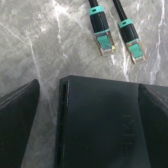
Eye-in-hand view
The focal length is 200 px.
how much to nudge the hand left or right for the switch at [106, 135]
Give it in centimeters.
1.4 centimeters to the right

